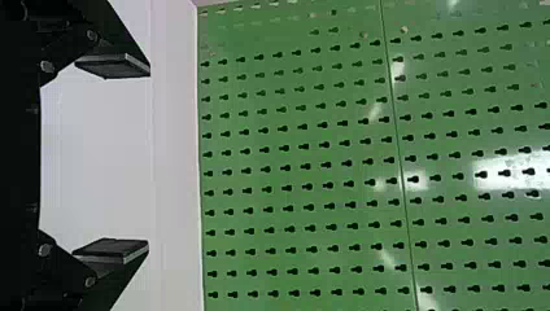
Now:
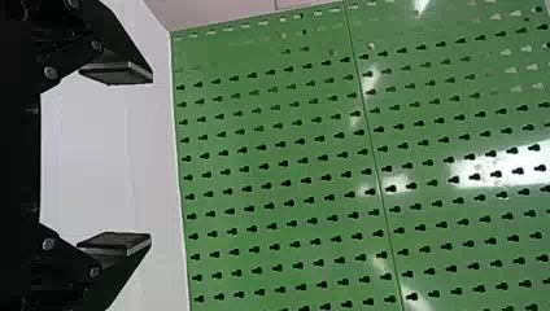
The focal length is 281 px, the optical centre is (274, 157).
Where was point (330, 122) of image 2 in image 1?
[354, 107]
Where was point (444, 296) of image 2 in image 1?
[460, 292]
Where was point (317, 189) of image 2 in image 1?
[336, 175]
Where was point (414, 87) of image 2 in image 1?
[447, 75]
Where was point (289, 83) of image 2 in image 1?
[315, 65]
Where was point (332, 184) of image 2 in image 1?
[353, 170]
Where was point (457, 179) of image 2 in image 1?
[484, 174]
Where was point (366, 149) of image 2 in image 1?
[390, 137]
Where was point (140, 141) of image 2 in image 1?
[164, 114]
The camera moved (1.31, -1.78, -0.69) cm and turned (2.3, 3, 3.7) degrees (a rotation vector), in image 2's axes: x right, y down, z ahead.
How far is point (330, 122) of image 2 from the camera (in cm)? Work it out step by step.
Match in image 1: (354, 107)
Lens distortion: small
With the camera's turn undone = (354, 107) rotated by (-2.3, -3, -3.7) degrees = (335, 115)
Disparity in y = 115 - 122 = -7 px, too small to triangulate
Depth by eye ~ 71.7 cm
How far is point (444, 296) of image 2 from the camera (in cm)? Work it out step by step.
Match in image 1: (460, 292)
Lens distortion: small
With the camera's turn undone = (460, 292) rotated by (-2.3, -3, -3.7) degrees = (451, 290)
Disparity in x = 451 - 444 = 7 px, too small to triangulate
Depth by eye ~ 63.5 cm
